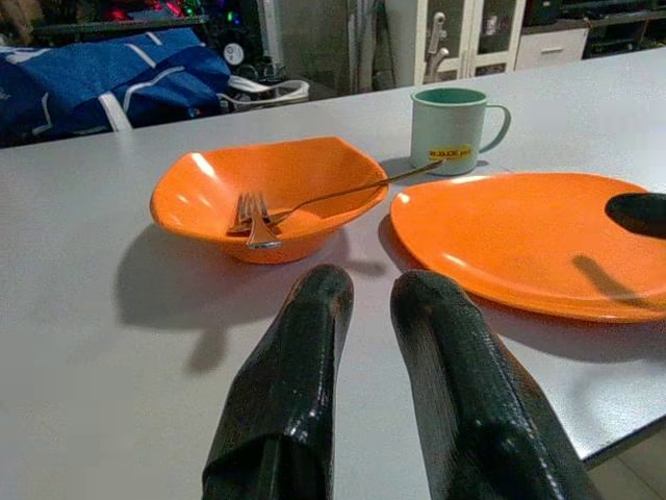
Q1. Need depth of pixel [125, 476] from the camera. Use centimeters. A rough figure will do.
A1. 20

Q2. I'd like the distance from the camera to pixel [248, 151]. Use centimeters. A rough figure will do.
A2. 41

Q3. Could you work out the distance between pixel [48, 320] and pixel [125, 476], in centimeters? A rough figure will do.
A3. 15

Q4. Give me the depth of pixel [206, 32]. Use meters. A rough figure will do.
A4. 0.98

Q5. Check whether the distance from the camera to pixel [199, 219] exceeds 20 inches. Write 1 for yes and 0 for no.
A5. 0

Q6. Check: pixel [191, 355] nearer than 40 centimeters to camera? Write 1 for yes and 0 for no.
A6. 1

